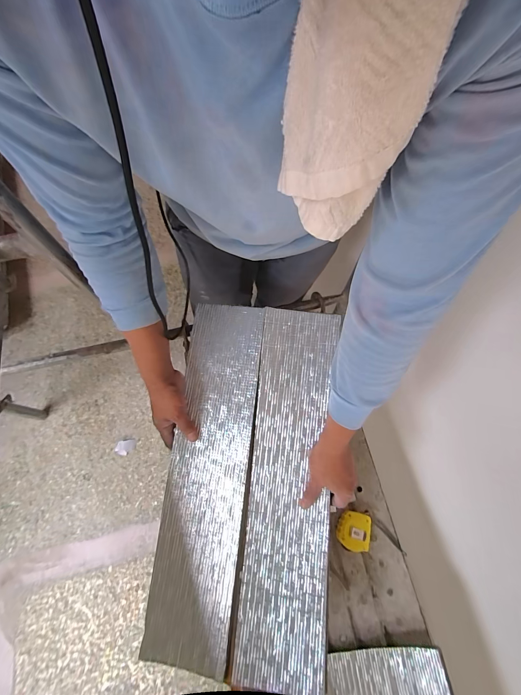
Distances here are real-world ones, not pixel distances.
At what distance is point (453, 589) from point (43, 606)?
1.28 m

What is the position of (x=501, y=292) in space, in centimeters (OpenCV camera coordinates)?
(41.7, -9.6, 49.6)

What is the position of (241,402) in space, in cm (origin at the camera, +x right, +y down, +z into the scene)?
(-3.6, 10.1, 53.2)

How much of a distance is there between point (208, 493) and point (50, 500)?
3.125 feet

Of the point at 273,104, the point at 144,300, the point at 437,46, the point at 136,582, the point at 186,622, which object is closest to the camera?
the point at 437,46

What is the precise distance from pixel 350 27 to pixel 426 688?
2.960ft

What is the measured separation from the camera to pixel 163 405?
48.4 centimetres

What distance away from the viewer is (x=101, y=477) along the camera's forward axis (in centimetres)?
110.0

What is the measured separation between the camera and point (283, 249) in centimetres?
50.7

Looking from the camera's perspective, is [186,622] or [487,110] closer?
[487,110]

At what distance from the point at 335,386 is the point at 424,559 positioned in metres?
0.81

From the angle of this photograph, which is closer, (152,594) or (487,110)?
(487,110)

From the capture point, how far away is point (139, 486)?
3.616 ft

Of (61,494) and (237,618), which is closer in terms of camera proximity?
(237,618)

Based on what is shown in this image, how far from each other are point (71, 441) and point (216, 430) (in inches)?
37.55

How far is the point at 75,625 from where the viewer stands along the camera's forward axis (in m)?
0.96

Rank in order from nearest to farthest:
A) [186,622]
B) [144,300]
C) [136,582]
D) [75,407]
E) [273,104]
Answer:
[273,104]
[144,300]
[186,622]
[136,582]
[75,407]

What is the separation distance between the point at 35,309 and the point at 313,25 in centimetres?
162.0

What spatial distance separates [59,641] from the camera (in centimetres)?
95.0

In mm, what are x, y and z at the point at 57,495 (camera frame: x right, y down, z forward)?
(-762, 555, 1084)

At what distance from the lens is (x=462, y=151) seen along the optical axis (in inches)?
7.13

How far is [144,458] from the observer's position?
3.733ft

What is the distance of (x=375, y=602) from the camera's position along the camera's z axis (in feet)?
1.99
